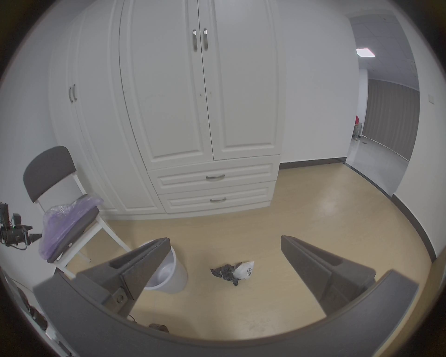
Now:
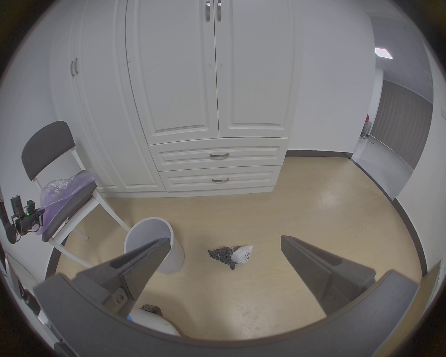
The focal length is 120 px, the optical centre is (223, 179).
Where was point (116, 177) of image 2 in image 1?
[116, 200]
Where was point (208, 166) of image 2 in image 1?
[205, 187]
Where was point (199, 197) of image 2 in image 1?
[199, 217]
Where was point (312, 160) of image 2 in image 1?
[307, 170]
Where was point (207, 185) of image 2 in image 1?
[205, 205]
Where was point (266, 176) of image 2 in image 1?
[261, 192]
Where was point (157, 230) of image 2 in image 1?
hidden
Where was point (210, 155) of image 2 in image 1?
[206, 177]
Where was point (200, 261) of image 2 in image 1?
[204, 279]
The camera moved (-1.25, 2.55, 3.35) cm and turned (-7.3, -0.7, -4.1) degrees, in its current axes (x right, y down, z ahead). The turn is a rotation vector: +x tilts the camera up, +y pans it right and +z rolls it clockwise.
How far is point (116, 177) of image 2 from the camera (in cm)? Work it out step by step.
Match in image 1: (116, 200)
Lens distortion: too large to triangulate
Estimated depth ≈ 71.8 cm
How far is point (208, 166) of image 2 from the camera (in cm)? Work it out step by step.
Match in image 1: (205, 187)
Lens distortion: small
Corrected for the turn = (205, 187) rotated by (7.3, 0.7, 4.1) degrees = (207, 170)
Disparity in y = 170 - 166 = 4 px, too small to triangulate
Estimated depth ≈ 71.2 cm
